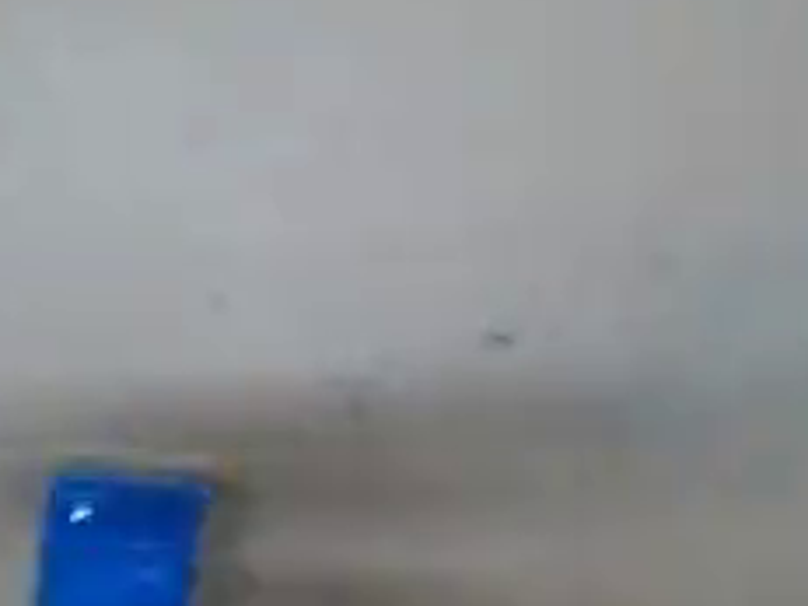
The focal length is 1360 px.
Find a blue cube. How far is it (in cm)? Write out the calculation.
Position in the image: (124, 530)
Opposite edges: (39, 548), (199, 566)
Apparent span = √((199 − 39)² + (566 − 548)²) = 161 px
Actual span ≈ 3.2 cm
Distance = focal length × actual span / apparent span = 1360 × 3.2 / 161 = 27.0 cm
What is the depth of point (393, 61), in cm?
30.0
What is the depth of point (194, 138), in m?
0.30
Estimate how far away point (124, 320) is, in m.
0.30
